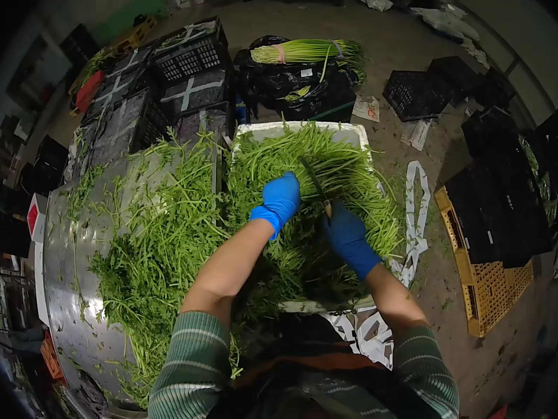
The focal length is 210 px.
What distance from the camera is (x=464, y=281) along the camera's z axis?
105.5 cm

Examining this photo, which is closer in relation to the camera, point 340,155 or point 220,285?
point 220,285

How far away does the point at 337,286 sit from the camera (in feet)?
1.843

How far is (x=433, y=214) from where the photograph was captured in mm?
1237

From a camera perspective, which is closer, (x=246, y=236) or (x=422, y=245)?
(x=246, y=236)

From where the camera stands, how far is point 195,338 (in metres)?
0.201

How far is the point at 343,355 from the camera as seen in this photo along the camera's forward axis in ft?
0.816

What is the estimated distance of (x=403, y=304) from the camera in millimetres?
292

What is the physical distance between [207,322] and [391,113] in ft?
6.137

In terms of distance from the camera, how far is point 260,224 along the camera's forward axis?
1.149 feet

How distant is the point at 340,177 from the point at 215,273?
0.331 meters

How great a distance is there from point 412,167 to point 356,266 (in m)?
1.363

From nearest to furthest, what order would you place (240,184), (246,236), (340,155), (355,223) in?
(246,236) → (355,223) → (340,155) → (240,184)

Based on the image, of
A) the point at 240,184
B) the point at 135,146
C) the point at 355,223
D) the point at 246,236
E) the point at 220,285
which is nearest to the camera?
the point at 220,285

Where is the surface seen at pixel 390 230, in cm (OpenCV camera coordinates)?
(30.2, 5.7, 52.1)

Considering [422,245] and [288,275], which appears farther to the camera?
[422,245]

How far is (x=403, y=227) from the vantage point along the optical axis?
4.134 ft

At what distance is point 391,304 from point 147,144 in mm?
1076

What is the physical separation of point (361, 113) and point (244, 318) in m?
1.626

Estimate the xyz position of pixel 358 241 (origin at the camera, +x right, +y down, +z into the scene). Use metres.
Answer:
(0.142, 0.057, 0.360)

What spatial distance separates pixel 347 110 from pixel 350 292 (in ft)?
3.802

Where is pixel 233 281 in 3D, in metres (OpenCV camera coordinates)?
(-0.067, 0.103, 0.294)

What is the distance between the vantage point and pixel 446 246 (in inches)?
46.22
